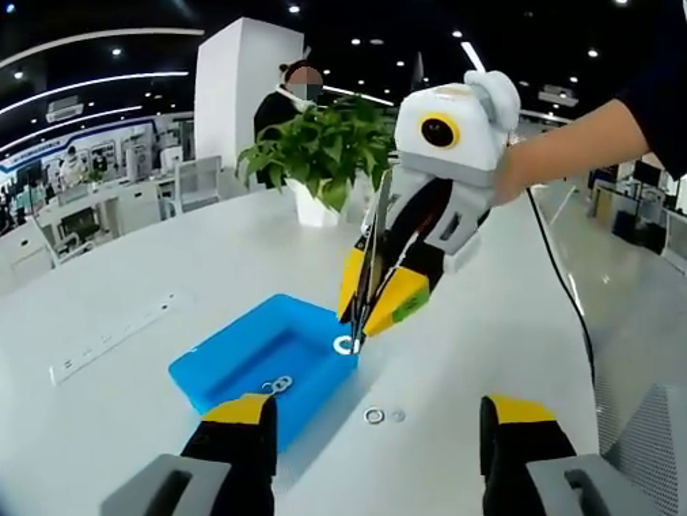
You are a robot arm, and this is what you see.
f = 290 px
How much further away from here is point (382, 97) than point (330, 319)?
around 4.607 m
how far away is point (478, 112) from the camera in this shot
around 0.148 m
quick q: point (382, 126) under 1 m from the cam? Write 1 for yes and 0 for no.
1
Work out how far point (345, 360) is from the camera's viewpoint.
around 0.265 m
